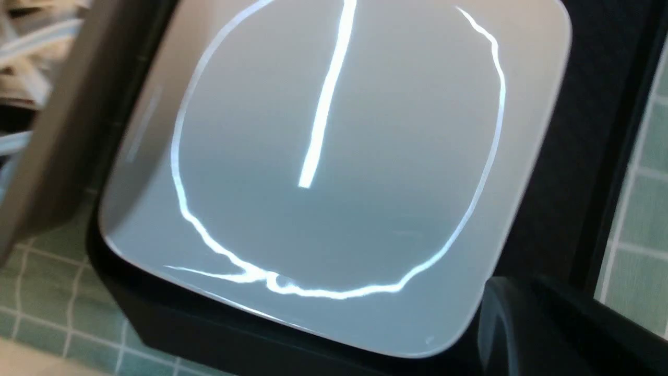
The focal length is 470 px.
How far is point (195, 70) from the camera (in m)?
0.307
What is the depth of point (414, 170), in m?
0.291
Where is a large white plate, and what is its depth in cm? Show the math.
Position in the image: (338, 219)
Opposite edges: (152, 68), (521, 197)
Apparent size = sqrt((521 - 152)**2 + (197 - 68)**2) = 391 px
Real size ~ 24.5 cm
Depth = focal length * real size / apparent size = 470 * 24.5 / 391 = 29.5 cm
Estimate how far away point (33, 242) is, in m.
0.320
